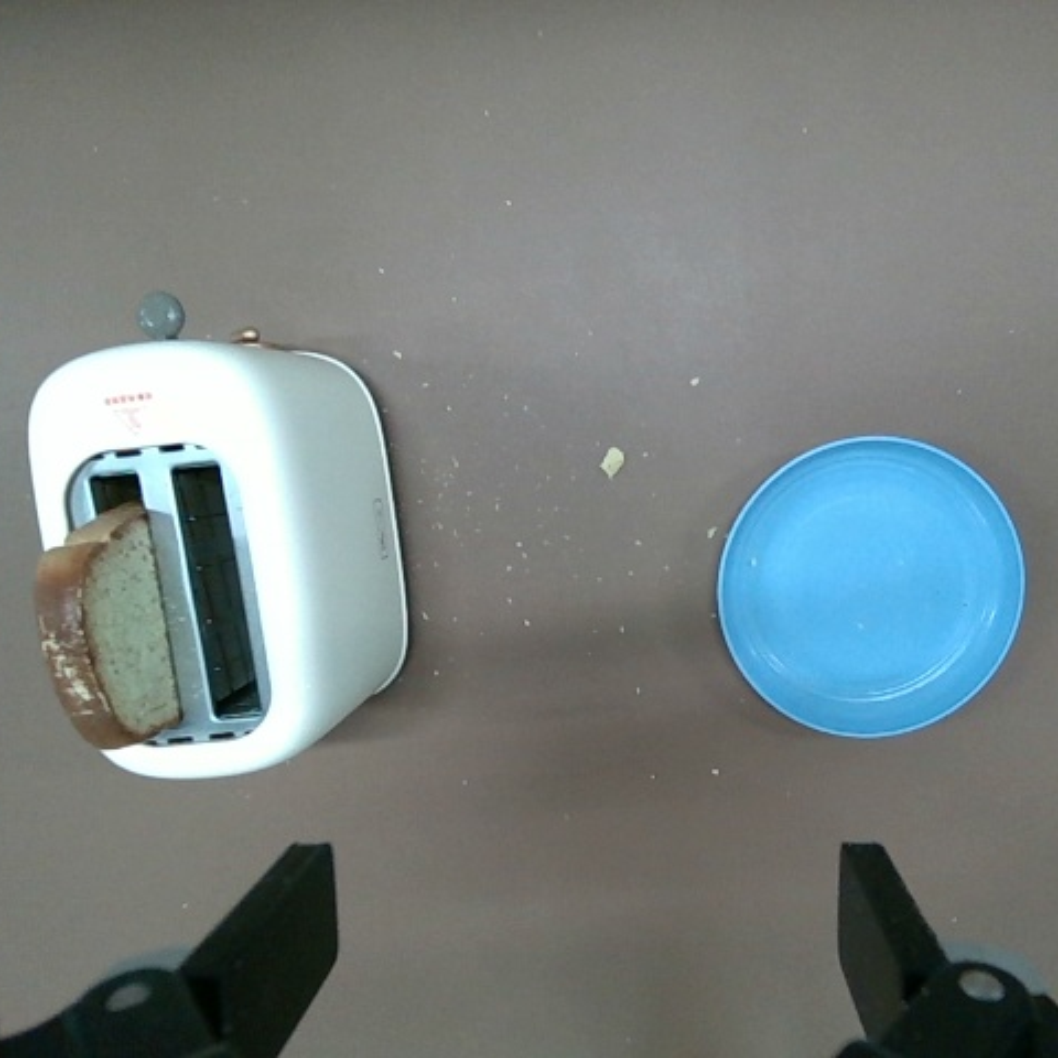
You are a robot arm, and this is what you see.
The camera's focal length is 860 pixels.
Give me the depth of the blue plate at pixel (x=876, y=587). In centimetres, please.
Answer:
56.8 centimetres
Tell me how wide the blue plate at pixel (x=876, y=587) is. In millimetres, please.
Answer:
200 millimetres
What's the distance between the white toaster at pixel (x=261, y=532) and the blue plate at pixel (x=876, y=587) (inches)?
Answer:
14.8 inches
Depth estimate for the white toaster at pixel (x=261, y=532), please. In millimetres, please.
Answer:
414 millimetres
